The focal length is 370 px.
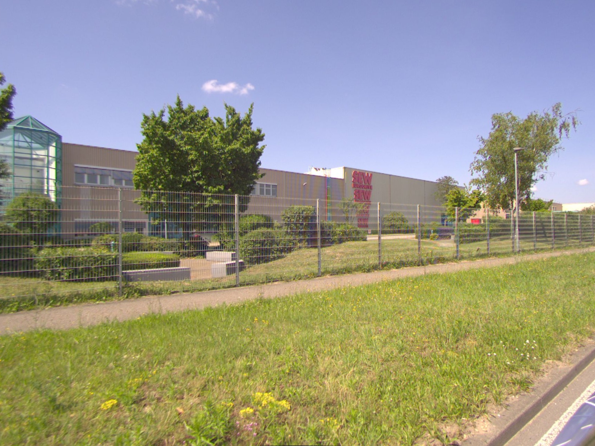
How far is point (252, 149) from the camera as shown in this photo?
63.2ft

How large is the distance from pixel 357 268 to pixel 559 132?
20.9 metres

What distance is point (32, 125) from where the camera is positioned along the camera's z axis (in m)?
35.7

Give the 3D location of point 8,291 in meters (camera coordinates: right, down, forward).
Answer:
(-5.15, 1.18, 6.61)

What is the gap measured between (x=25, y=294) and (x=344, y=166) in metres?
63.7

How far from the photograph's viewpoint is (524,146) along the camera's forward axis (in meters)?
21.3

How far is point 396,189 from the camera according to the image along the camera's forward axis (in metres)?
79.5

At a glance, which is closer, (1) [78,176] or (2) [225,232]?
(2) [225,232]

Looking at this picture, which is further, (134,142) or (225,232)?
(134,142)

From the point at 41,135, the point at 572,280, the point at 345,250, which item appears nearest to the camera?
the point at 572,280

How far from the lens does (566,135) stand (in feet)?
74.3

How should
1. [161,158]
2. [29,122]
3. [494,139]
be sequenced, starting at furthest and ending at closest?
[29,122] → [494,139] → [161,158]

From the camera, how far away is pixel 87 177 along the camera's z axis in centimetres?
4533

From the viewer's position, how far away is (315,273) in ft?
33.0

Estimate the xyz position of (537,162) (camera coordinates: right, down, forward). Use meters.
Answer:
(13.63, -3.28, 20.85)

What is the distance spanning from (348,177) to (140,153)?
175 feet

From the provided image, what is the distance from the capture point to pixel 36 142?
109ft

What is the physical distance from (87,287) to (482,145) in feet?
79.0

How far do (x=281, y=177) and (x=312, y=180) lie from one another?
273 inches

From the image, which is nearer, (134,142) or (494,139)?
(134,142)

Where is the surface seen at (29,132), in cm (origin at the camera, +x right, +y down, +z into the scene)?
(-2385, -780, 3295)

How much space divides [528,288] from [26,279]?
10380 mm

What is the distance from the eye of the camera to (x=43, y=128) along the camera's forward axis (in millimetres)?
33841
